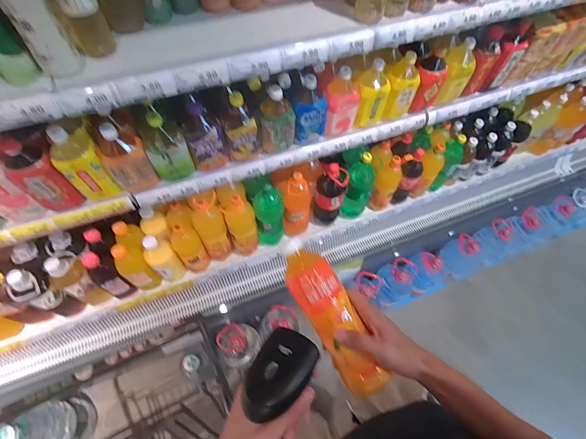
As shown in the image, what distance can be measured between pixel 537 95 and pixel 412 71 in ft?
2.582

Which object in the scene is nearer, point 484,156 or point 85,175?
point 85,175

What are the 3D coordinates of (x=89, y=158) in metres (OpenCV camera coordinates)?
(-0.454, -0.136, 0.689)

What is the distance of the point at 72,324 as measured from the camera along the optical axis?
1.031 m

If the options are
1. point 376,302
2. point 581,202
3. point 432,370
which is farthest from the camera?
point 581,202

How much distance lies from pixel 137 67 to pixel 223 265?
67.9 cm

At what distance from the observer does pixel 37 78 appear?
0.551 m

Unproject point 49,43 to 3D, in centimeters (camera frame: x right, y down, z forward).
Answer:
(-39.7, -28.6, 50.3)

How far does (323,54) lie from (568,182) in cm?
137.7

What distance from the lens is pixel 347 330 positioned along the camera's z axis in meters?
0.386

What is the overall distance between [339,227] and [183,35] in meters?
0.826

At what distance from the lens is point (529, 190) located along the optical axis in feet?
4.614

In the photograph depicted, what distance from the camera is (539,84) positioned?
1074mm

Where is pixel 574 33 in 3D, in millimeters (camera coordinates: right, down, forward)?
(837, -553, 920)

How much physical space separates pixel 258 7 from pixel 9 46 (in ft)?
1.528

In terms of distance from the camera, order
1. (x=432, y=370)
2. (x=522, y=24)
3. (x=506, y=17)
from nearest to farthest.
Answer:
(x=432, y=370) → (x=506, y=17) → (x=522, y=24)

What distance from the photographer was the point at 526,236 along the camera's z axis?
1.423 m

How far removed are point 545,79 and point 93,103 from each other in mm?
1366

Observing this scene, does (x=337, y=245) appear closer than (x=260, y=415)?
No

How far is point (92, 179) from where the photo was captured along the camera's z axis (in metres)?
0.730

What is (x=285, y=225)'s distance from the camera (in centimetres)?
113.8

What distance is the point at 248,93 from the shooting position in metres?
0.766

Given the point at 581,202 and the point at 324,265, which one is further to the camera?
the point at 581,202
